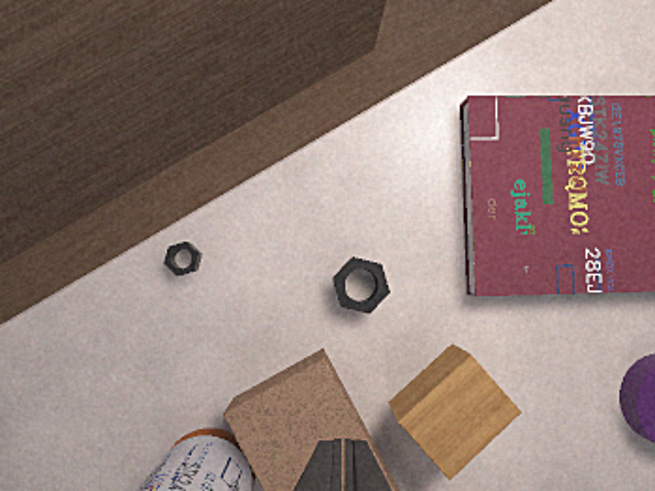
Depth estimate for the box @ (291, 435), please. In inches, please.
11.2 inches
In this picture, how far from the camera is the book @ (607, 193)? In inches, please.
12.3 inches
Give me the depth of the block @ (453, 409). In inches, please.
11.1 inches
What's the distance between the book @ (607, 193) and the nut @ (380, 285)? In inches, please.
6.2 inches
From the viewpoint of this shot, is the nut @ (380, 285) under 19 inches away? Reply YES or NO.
YES
